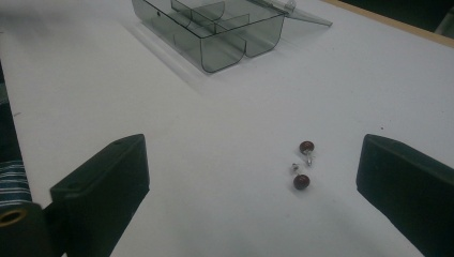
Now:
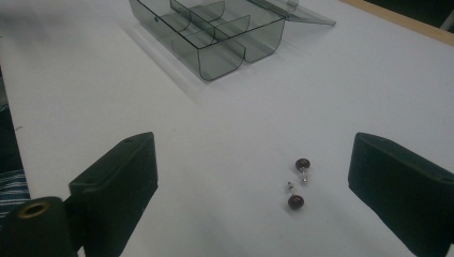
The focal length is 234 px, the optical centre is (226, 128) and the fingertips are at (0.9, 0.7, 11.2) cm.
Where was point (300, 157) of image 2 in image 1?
[304, 140]
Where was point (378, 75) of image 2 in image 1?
[377, 71]
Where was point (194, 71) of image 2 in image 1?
[195, 64]
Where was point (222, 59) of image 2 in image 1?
[222, 53]
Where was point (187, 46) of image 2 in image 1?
[189, 38]
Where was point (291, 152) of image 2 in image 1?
[294, 137]
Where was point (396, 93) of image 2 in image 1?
[397, 88]
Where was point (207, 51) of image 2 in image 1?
[208, 47]
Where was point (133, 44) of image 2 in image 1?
[134, 40]
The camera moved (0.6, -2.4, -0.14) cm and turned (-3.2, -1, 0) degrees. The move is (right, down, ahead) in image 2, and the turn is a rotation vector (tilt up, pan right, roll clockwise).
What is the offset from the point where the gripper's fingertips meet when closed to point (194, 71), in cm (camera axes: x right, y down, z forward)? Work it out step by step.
Same point in image 1: (195, 64)
Lens distortion: small
Corrected for the turn = (195, 64) rotated by (3.2, 1, 0) degrees = (199, 50)
Parallax in y = 50 − 71 = -21 px
Pixels from centre = 50 − 128 = -78 px
Depth = (focal length × move down − pixels from centre × move ahead) / parallax = (234 × (-2.4) − (-78) × (-0.14)) / (-21) = (-561.6 − 10.92) / (-21) = -572.52 / (-21) = 27.3 cm
Right of the camera = (x − centre x) × depth / focal length = (194 − 226) × 27.3 / 234 = -3.7 cm
Down from the camera = (y − centre y) × depth / focal length = (71 − 128) × 27.3 / 234 = -6.7 cm
Offset = (right, down, depth) − fingertips = (-3.7, -6.7, 27.3) − (0.9, 0.7, 11.2) = (-4.6, -7.4, 16.1) cm
Between the fingers? no
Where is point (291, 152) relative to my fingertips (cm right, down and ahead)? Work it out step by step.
Same point in image 1: (294, 137)
Lens distortion: small
Corrected for the turn = (294, 137) rotated by (3.2, 1, 0) degrees = (298, 124)
Parallax in y = 124 − 152 = -28 px
Pixels from centre = 124 − 128 = -4 px
Depth = (focal length × move down − pixels from centre × move ahead) / parallax = (234 × (-2.4) − (-4) × (-0.14)) / (-28) = (-561.6 − 0.56) / (-28) = -562.16 / (-28) = 20.1 cm
Right of the camera = (x − centre x) × depth / focal length = (291 − 226) × 20.1 / 234 = 5.6 cm
Down from the camera = (y − centre y) × depth / focal length = (152 − 128) × 20.1 / 234 = 2.1 cm
Offset = (right, down, depth) − fingertips = (5.6, 2.1, 20.1) − (0.9, 0.7, 11.2) = (4.7, 1.4, 8.9) cm
Between the fingers? no
